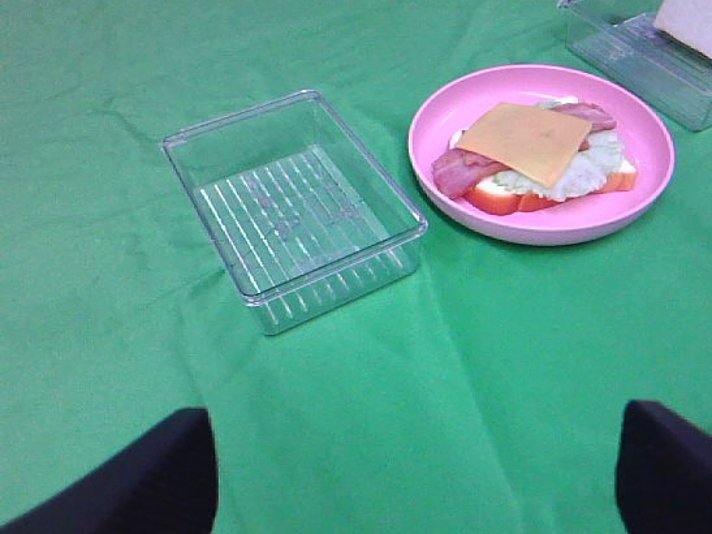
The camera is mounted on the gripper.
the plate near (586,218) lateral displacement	right by 0.139 m
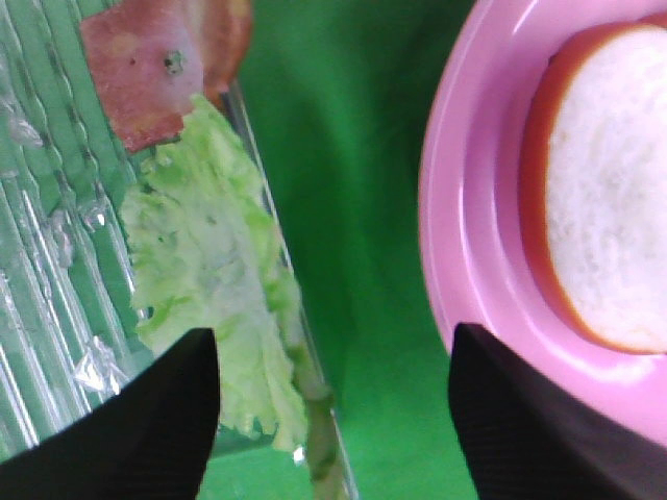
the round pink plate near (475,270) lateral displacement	right by 0.044 m
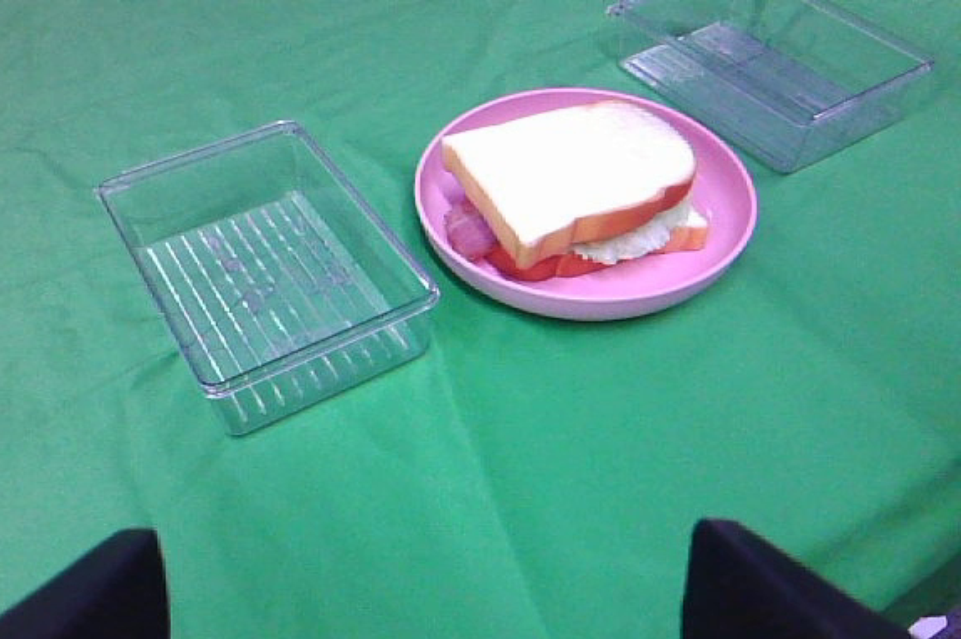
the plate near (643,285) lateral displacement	right by 0.139 m
